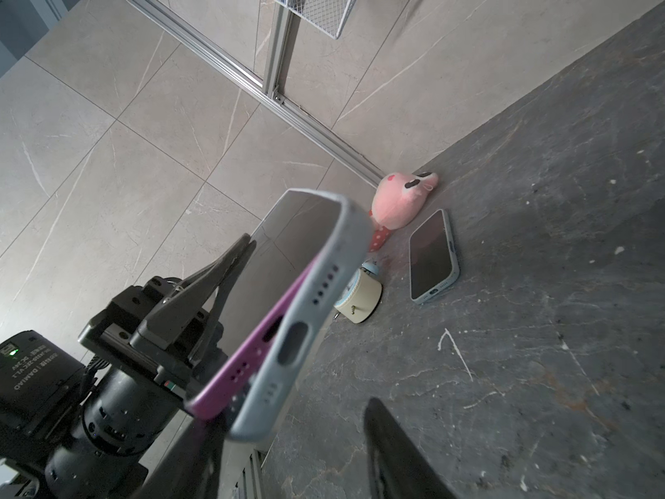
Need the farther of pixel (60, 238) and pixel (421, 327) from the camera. I'd go with pixel (60, 238).
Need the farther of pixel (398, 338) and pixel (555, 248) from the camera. I'd go with pixel (398, 338).
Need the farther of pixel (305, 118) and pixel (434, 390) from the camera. I'd go with pixel (305, 118).
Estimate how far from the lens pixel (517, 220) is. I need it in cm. Roughly 33.8 centimeters.
